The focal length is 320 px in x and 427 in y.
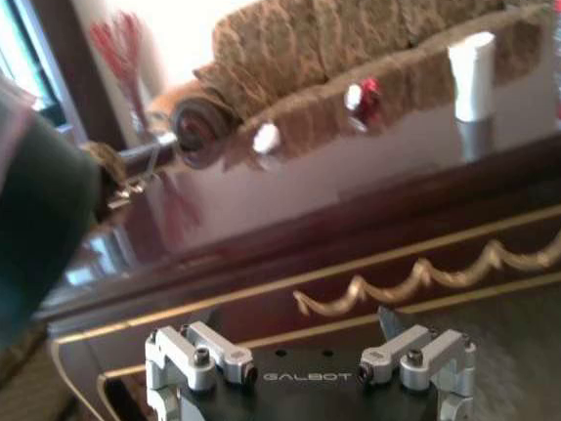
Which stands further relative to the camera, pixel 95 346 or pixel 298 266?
pixel 95 346

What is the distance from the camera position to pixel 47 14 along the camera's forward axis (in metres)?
2.34

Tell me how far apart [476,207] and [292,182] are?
30.6cm

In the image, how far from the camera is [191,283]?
1.847 ft

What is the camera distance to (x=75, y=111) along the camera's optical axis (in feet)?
8.03

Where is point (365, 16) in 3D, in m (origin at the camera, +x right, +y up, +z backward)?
(0.531, 0.917, -1.982)

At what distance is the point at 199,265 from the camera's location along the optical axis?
0.53 m

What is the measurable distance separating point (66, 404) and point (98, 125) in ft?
6.48

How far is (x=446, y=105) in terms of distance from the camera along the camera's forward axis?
0.63 m

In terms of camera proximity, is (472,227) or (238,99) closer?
(472,227)

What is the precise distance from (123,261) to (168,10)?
234.2cm

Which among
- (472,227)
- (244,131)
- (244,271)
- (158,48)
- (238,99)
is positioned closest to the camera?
(472,227)

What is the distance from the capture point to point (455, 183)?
438 mm

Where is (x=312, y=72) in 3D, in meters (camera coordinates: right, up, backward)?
(0.211, 0.687, -2.105)

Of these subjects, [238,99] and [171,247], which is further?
[238,99]

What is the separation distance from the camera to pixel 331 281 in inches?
21.57

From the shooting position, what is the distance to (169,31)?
2544mm

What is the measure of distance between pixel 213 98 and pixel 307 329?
4.698ft

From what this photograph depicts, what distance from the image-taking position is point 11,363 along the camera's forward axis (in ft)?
3.20

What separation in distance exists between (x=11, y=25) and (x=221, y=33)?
160.9 centimetres

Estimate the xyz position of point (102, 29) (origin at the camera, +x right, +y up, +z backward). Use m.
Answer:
(-1.363, 1.036, -2.404)

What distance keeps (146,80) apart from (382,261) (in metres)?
2.70

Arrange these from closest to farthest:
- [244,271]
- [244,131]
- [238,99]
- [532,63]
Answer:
[244,271] < [532,63] < [244,131] < [238,99]
